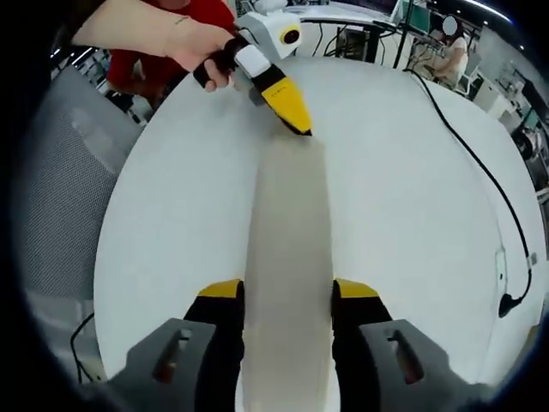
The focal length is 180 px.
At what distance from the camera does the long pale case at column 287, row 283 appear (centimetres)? Approx. 10.0 centimetres.
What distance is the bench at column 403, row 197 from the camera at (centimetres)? Approx. 15.4 centimetres.
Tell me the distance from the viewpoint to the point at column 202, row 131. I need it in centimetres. Approx. 21.6 centimetres.
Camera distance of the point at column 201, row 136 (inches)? Approx. 8.4 inches.
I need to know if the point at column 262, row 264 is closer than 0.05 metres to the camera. No.
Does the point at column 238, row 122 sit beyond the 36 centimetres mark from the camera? No.
